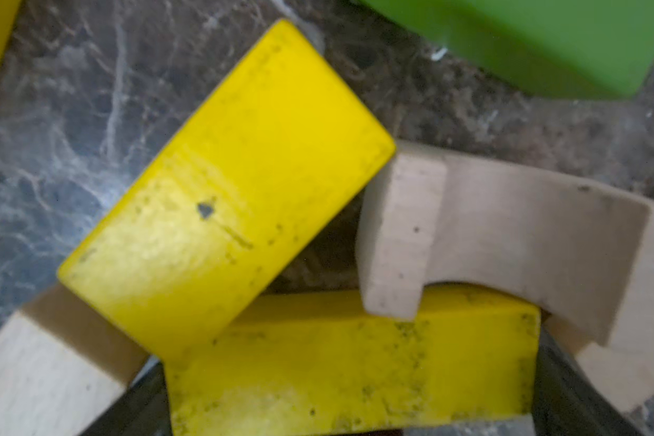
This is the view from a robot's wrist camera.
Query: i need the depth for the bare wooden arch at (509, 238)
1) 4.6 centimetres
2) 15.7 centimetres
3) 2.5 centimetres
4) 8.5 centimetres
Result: 4)
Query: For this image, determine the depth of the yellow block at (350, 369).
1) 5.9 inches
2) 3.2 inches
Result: 2)
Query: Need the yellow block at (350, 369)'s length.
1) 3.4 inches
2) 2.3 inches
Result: 1)
